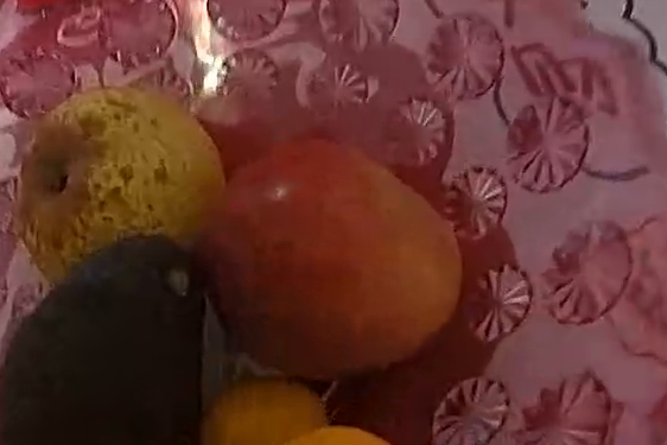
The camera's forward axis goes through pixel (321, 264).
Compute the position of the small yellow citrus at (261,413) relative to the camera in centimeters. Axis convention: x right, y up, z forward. (-1.7, -3.4, 18.9)
